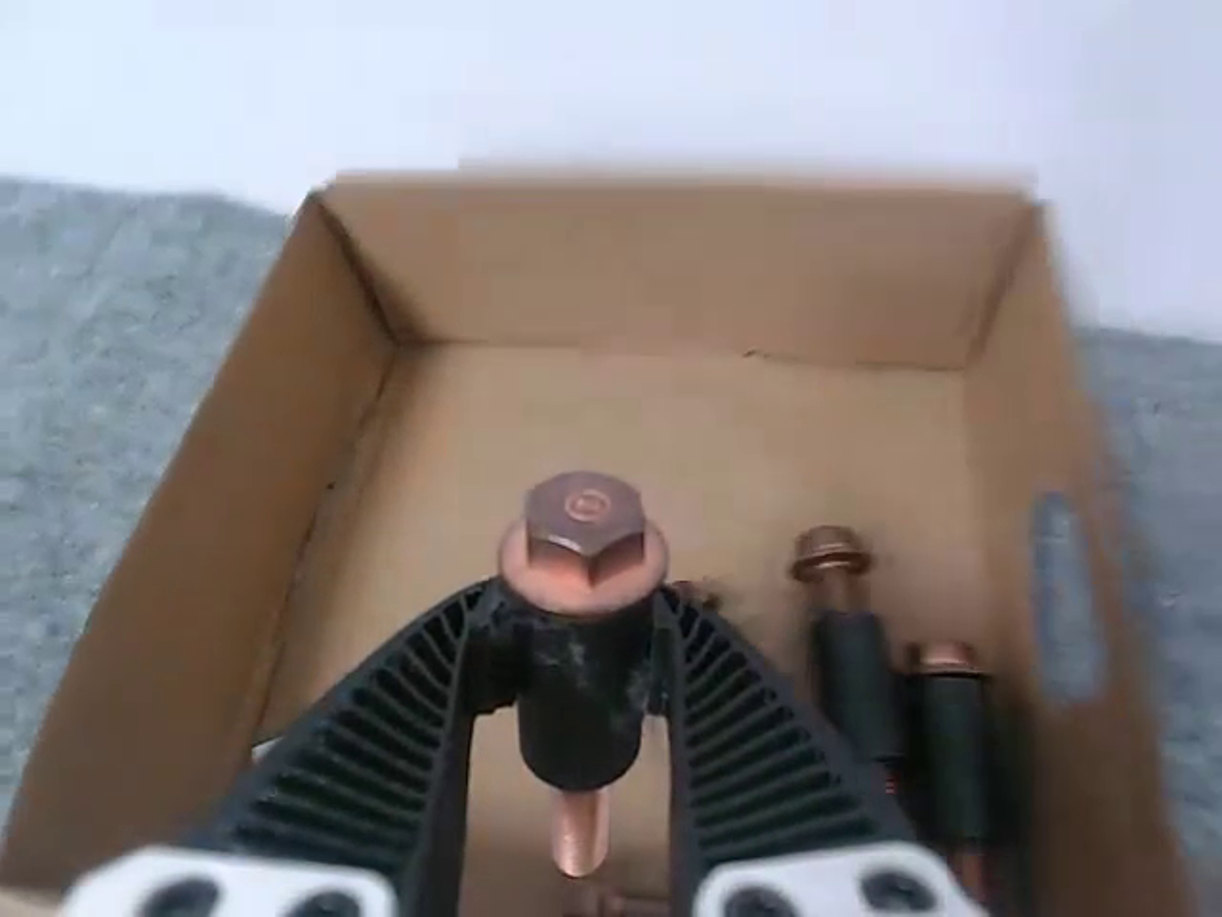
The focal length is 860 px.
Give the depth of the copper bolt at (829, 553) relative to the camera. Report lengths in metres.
approximately 0.227 m
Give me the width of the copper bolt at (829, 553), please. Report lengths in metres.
approximately 0.018 m
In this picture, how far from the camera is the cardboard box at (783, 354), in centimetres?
approximately 27.3 cm
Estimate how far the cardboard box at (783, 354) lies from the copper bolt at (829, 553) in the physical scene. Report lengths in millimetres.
approximately 73 mm
